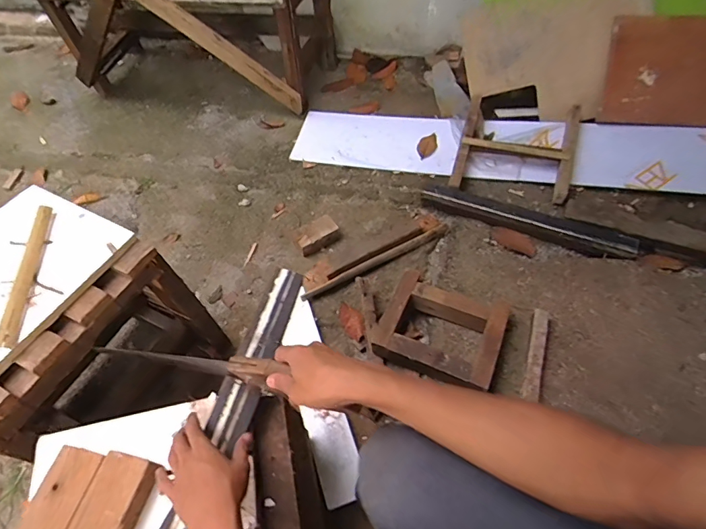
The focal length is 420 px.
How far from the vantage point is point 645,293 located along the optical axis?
964 millimetres

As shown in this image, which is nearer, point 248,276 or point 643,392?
point 643,392

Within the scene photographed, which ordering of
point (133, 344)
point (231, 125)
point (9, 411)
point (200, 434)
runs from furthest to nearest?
point (231, 125)
point (133, 344)
point (9, 411)
point (200, 434)

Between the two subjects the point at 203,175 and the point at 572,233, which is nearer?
the point at 572,233

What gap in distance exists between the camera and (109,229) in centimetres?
71.0

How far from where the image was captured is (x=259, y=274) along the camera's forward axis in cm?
112.7

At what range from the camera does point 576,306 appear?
3.182 feet

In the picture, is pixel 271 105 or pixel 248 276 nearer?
pixel 248 276

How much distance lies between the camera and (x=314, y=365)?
1.398 ft

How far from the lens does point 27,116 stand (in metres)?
1.640

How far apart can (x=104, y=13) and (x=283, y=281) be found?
124.0cm

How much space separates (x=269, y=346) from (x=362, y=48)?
4.858 feet

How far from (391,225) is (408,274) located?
0.198 meters

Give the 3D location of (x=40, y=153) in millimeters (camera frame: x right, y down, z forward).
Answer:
(-1102, -393, 1489)

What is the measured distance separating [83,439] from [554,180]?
3.924ft

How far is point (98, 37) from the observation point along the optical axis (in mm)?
1414

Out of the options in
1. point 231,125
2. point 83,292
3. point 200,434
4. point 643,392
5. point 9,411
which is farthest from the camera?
point 231,125

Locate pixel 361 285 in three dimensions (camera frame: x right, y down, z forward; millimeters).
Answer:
(20, 49, 1013)

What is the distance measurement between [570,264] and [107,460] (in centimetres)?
102.2

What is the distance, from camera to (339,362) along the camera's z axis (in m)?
0.416

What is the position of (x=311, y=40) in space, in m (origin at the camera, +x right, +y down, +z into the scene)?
(-0.147, -0.796, 1.497)

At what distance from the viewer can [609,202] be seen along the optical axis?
112.0 centimetres

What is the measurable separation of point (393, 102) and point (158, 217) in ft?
2.900
